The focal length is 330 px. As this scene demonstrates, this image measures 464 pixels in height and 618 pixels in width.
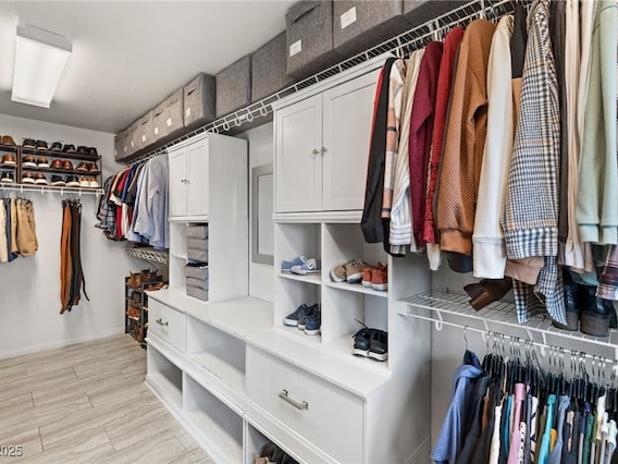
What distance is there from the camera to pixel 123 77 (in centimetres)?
245

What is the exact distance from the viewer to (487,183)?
33.2 inches

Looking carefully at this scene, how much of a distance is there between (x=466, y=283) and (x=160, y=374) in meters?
2.55

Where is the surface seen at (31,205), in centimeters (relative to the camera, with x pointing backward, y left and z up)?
(-336, 284, 27)

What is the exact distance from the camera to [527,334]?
1241mm

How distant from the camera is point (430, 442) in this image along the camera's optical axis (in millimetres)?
1525

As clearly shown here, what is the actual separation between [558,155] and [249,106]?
175 centimetres

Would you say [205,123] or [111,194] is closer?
[205,123]

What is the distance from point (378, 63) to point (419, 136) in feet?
1.46

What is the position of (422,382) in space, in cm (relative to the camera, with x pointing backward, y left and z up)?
(-145, -50, -66)

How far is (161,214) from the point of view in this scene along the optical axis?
288 centimetres

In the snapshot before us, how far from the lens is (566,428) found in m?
0.92

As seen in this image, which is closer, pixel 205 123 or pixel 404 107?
pixel 404 107

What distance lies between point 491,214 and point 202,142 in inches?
83.0

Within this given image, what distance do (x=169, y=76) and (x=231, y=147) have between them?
2.24ft

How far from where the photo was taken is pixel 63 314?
370 centimetres

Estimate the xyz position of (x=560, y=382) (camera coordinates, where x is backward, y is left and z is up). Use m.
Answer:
(-1.07, -0.82, -0.49)

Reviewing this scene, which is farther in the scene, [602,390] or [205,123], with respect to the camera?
[205,123]

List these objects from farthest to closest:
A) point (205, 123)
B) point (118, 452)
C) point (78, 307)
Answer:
point (78, 307) → point (205, 123) → point (118, 452)

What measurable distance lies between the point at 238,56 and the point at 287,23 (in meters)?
0.58

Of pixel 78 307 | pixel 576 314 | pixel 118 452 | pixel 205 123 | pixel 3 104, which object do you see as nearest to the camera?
pixel 576 314

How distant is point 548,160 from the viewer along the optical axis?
0.79 metres

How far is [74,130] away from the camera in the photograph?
373cm
